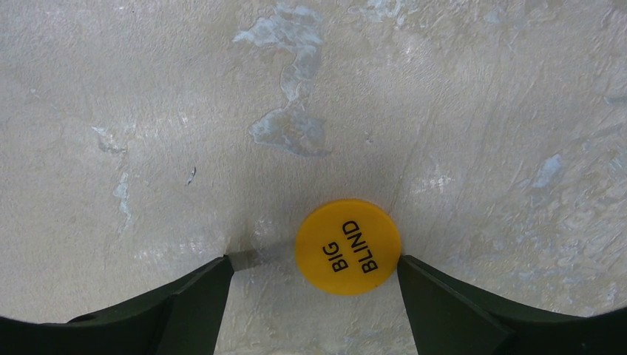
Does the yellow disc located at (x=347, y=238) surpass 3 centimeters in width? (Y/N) Y.
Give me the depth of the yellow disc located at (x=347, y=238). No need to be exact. 6 inches.
